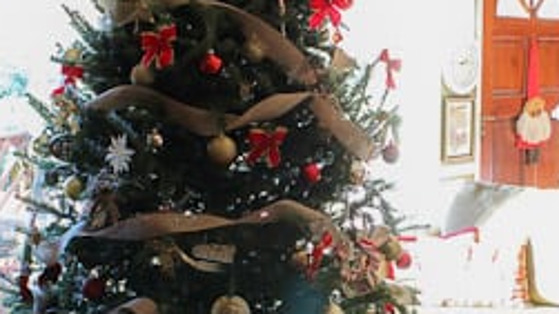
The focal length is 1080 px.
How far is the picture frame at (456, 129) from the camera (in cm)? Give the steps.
Opposite edges: (458, 96), (458, 163)
Physical size ≈ 32.7 cm
Size in the image = 163 - 96 = 67 px
Depth = focal length × physical size / size in the image = 1080 × 32.7 / 67 = 527.1 cm
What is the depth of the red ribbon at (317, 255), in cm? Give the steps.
Opposite edges: (331, 232), (306, 272)
Physical size ≈ 11.7 cm
Size in the image = √((331 - 306)² + (272 - 232)²) = 47 px
Depth = focal length × physical size / size in the image = 1080 × 11.7 / 47 = 268.9 cm
